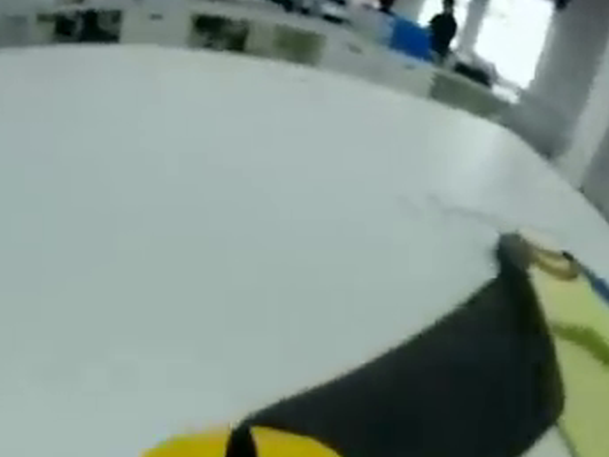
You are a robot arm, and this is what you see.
> So how far away from us is pixel (530, 135) in this picture? Answer in millimeters.
Approximately 2672 mm.
> I want the one farther from the camera, pixel (301, 137) or pixel (62, 404).
Pixel (301, 137) lies farther out.
> Which is more close to camera, pixel (358, 282) or pixel (15, 94)?
Pixel (358, 282).
> From the camera's point of view, which is nearer: pixel (314, 450) or pixel (98, 291)?
Pixel (314, 450) is the nearer one.
> If you stretched a string from pixel (98, 291) straight to pixel (62, 404), how long would it be? Answer in millimeters.
78 mm
> So how far is pixel (314, 450) from pixel (530, 135)? Answer in millimeters.
About 3319 mm, straight-line.
